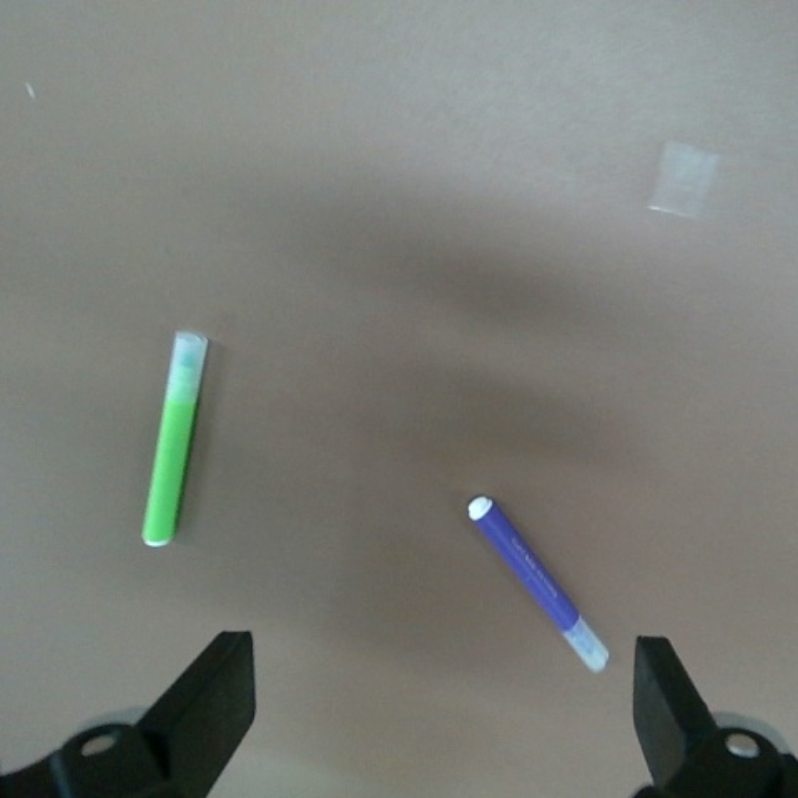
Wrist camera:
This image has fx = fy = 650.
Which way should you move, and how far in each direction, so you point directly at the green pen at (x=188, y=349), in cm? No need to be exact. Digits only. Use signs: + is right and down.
-15, -8
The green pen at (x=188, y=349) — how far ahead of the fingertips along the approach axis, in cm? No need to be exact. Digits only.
18
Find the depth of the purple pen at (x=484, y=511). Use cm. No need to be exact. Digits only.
36
